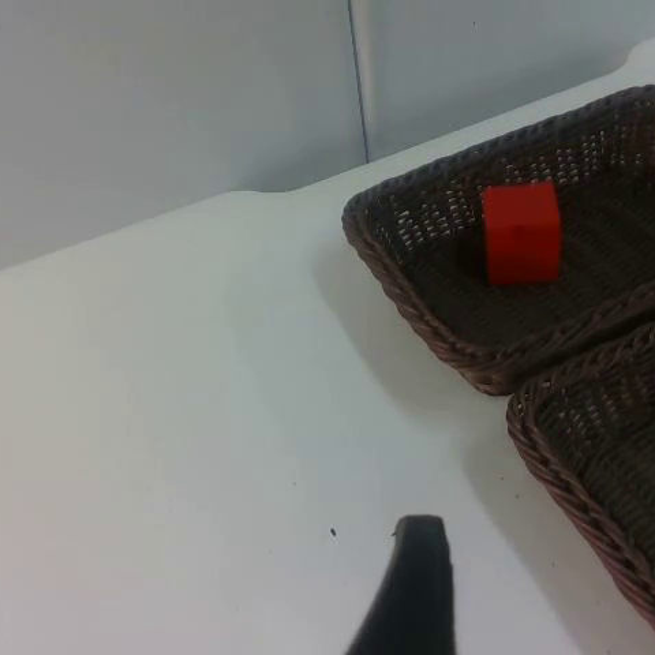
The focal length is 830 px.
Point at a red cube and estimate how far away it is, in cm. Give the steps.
Position in the image: (520, 214)
Edge pixels: (519, 186), (526, 282)
Size in pixels = √((526 − 519)² + (282 − 186)²) = 96 px
Physical size ≈ 6.6 cm
Depth = focal length × physical size / size in pixels = 830 × 6.6 / 96 = 57.1 cm
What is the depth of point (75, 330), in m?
0.63
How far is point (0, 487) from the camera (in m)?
0.54
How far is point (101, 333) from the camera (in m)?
0.63
